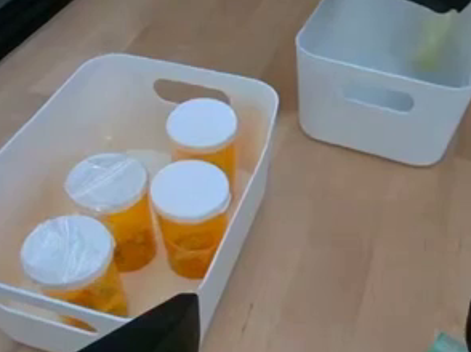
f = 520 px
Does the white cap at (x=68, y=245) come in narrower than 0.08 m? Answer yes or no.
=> yes
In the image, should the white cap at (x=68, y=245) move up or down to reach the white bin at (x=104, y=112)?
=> up
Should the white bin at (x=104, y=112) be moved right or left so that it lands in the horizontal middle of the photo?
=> right
